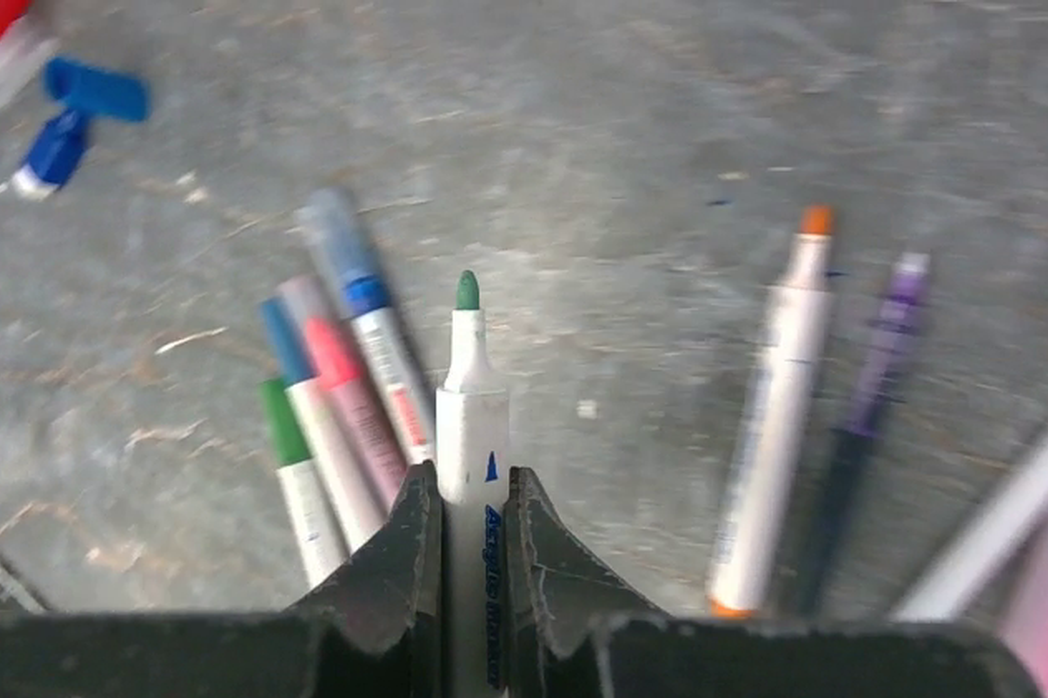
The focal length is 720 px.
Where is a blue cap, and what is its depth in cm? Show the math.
Position in the image: (289, 352)
Edge pixels: (269, 301), (301, 381)
Size in the image = sqrt((301 - 269)**2 + (381 - 301)**2) = 86 px
Physical size ~ 2.9 cm
Depth = focal length * physical size / size in the image = 720 * 2.9 / 86 = 24.3 cm
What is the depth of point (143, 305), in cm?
27.8
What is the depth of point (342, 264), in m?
0.227
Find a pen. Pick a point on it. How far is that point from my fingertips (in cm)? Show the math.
Where the fingertips would meet: at (481, 481), depth ~ 15.0 cm
Pen: at (894, 327), depth ~ 17.6 cm
Ahead = object depth - fingertip depth = 17.6 - 15.0 = 2.6 cm
Right of the fingertips ~ 10.2 cm
Down from the fingertips ~ -3.5 cm
Distance = sqrt(ahead**2 + right**2 + down**2) = sqrt(2.6**2 + 10.2**2 + (-3.5)**2) = 11.1 cm
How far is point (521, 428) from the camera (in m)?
0.222
